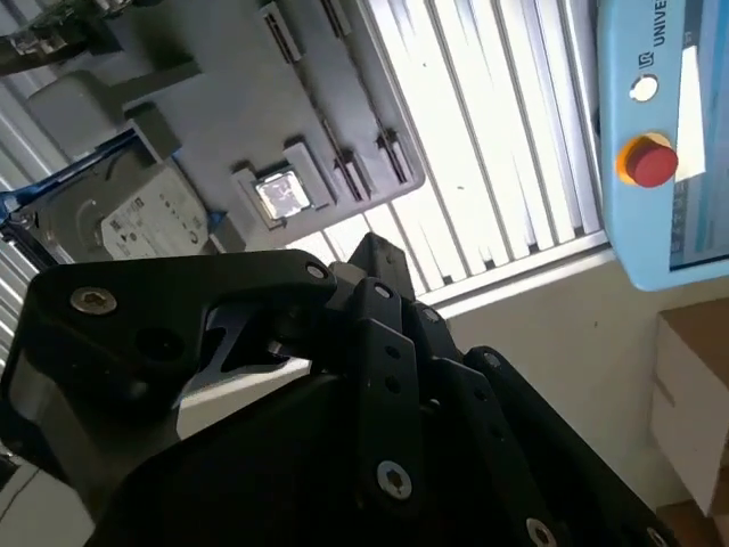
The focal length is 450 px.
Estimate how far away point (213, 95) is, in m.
0.321
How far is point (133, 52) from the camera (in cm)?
30.8
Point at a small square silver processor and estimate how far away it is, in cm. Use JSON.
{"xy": [281, 194], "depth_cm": 34.8}
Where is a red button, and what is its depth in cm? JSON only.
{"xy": [652, 164], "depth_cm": 30.0}
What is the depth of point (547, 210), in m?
0.377
